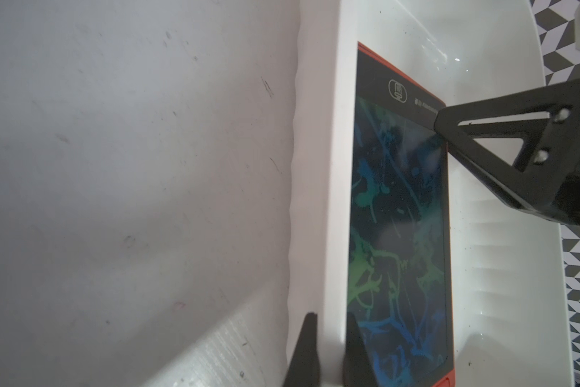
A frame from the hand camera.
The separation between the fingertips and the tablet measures 2.8 inches.
